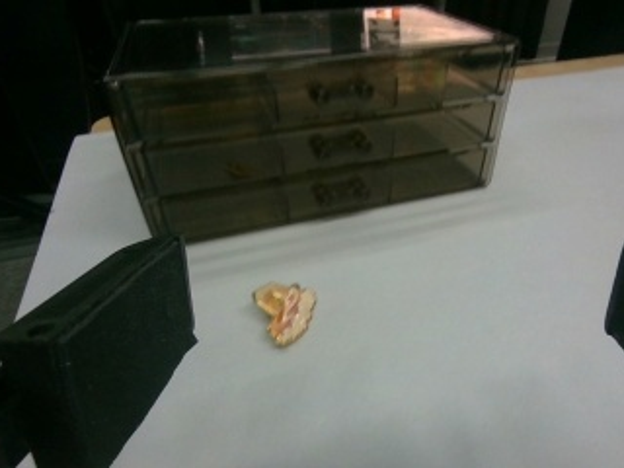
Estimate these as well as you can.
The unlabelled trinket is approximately 25 mm in width.
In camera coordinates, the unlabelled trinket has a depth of 212 mm.
